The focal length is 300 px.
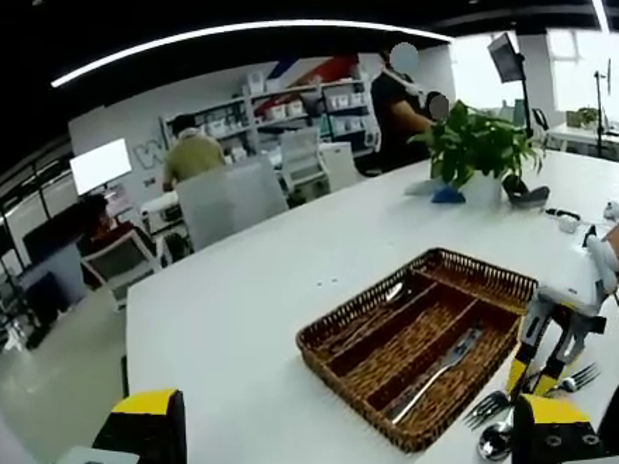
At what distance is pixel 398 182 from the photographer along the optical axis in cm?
128.4

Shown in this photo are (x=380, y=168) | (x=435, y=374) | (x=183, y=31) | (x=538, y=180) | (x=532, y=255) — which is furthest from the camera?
(x=183, y=31)

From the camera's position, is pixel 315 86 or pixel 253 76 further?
pixel 315 86

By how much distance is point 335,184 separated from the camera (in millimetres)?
3310

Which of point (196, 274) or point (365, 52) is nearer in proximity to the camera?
point (196, 274)

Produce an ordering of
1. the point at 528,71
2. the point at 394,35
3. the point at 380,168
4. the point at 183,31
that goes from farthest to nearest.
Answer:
1. the point at 394,35
2. the point at 528,71
3. the point at 183,31
4. the point at 380,168

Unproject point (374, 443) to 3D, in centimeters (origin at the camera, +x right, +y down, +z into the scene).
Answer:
(7.1, 25.6, 28.7)

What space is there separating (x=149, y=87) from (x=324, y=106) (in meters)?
3.380

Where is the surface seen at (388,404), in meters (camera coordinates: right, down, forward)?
(0.099, 0.227, 0.334)

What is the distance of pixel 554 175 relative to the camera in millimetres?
973

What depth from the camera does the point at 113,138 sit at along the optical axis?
14.714 feet

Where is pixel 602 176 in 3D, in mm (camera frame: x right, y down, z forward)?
(1326, -302, 848)

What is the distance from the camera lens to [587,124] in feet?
7.830

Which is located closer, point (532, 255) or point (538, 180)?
point (532, 255)

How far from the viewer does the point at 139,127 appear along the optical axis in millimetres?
4664

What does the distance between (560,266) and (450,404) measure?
44.8 centimetres

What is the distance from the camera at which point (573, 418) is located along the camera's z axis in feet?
0.183

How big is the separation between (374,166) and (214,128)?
4075 millimetres

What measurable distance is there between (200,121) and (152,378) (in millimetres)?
5416

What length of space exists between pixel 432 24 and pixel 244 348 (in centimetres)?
593.4

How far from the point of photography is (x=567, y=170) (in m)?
0.998

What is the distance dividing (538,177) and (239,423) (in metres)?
1.351

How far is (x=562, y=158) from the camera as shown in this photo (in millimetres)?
1210
